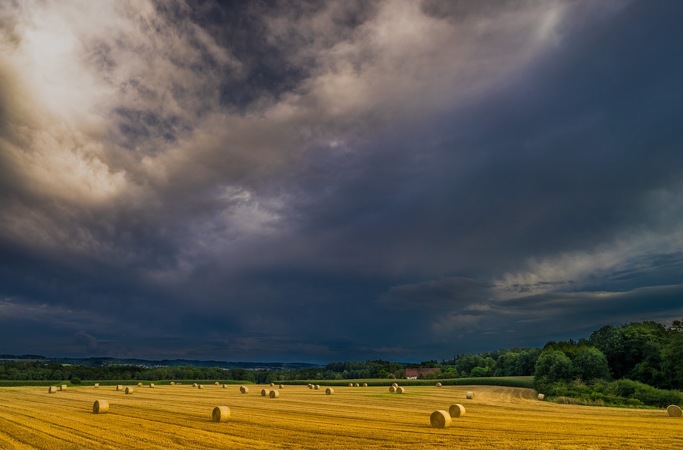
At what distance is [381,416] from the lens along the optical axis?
23.4 meters

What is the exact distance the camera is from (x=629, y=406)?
108ft

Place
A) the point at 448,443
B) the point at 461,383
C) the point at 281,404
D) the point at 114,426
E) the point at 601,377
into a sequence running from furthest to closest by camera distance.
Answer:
the point at 461,383, the point at 601,377, the point at 281,404, the point at 114,426, the point at 448,443

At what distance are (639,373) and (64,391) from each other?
7082 centimetres

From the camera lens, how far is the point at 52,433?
17.4 metres

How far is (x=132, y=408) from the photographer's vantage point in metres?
28.5

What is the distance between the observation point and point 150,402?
1312 inches

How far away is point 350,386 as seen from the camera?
68.3 metres

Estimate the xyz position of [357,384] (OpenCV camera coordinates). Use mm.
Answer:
(2621, 25816, 69755)

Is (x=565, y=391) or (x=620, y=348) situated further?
(x=620, y=348)

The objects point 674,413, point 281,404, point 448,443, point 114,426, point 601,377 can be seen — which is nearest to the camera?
point 448,443

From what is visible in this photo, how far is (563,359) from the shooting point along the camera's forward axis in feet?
172

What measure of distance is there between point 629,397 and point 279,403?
2820cm

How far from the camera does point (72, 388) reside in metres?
62.1

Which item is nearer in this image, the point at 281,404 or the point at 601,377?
the point at 281,404

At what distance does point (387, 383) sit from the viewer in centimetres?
7687

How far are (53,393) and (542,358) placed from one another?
58.4m

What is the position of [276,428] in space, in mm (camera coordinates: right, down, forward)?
(-2764, 8728, 18530)

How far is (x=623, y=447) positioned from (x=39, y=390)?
208 feet

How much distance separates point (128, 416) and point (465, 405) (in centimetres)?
2230

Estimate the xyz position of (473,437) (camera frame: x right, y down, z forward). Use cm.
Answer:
(488, 788, 1600)

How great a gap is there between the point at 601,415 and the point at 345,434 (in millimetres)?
17575
